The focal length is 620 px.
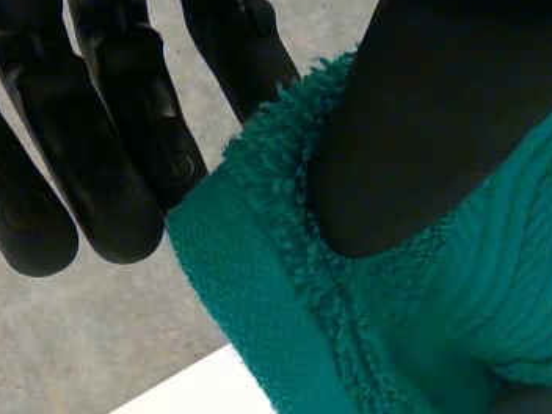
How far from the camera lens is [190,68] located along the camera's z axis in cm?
56.6

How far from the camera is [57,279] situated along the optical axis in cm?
54.7

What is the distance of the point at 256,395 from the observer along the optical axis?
0.450 m

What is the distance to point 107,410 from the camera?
1.855 feet

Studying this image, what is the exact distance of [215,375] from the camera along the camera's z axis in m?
0.528

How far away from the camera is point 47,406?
1.809 feet

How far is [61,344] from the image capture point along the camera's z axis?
551mm

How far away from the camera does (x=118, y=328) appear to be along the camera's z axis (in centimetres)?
56.4

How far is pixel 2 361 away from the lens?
53.9 centimetres
